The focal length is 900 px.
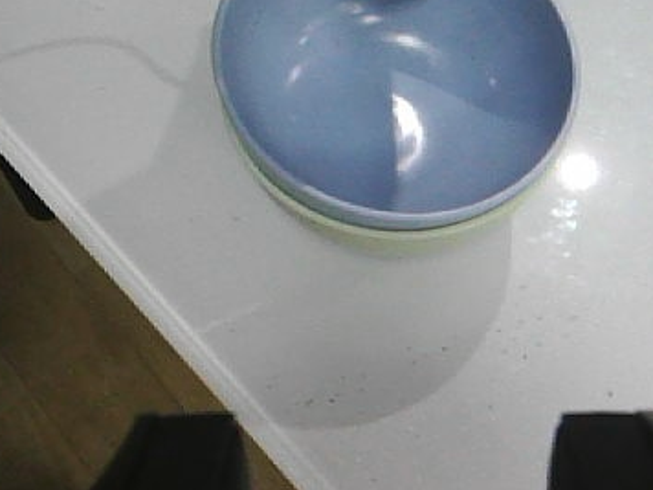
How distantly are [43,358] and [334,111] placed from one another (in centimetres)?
89.2

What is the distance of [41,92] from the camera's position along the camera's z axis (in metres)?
0.411

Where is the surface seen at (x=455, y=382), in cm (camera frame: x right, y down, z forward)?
(5.0, 5.3, 34.8)

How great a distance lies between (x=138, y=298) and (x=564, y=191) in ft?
0.603

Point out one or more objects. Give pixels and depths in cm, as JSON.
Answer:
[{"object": "blue bowl", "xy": [391, 66], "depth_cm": 38.6}, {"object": "green bowl", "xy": [430, 233], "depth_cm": 31.8}]

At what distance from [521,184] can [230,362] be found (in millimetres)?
132

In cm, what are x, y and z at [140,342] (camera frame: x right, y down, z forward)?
(-23.8, 12.4, 117.5)

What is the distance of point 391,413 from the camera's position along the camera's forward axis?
34.3 cm

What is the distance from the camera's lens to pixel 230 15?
1.089 ft

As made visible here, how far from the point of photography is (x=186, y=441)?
0.336 ft

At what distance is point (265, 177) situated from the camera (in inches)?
13.03

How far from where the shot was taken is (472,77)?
37.8 cm

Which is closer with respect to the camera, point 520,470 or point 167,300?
point 520,470

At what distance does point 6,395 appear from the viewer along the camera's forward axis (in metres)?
1.150

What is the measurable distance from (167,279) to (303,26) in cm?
11.7

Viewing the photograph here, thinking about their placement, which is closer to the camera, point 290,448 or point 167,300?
point 290,448

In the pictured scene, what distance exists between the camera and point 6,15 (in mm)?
431
